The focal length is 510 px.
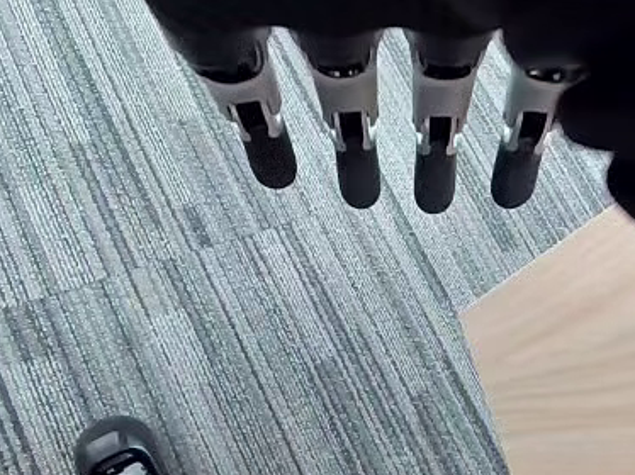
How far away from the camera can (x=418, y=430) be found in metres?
0.503

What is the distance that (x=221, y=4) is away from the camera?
0.242 ft

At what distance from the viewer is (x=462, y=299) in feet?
1.910

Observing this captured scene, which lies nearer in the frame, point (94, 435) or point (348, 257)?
point (94, 435)

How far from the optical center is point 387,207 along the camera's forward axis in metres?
0.616

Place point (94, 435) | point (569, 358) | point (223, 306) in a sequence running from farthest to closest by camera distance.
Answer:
point (223, 306), point (94, 435), point (569, 358)

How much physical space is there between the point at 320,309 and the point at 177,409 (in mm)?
163

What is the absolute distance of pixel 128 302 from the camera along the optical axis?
0.516 meters

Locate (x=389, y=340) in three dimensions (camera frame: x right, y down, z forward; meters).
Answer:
(0.077, 0.110, 0.542)

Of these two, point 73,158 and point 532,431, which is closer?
point 532,431

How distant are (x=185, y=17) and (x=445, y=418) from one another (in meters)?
0.509

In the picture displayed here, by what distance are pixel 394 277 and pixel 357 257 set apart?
0.048 meters

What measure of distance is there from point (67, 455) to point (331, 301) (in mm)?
265

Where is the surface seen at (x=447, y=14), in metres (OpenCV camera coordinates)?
(0.017, -0.028, 0.068)

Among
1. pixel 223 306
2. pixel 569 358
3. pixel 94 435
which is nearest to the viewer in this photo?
pixel 569 358

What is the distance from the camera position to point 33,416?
46.4cm

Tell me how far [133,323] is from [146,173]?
0.157m

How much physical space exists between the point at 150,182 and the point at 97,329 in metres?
0.158

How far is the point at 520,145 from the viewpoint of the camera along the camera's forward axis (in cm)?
14.3

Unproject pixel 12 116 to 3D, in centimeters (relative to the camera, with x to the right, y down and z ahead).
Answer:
(-28.6, -11.3, 57.9)

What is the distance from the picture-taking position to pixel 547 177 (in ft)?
2.265

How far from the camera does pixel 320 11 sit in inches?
2.82

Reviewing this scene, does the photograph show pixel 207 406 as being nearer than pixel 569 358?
No
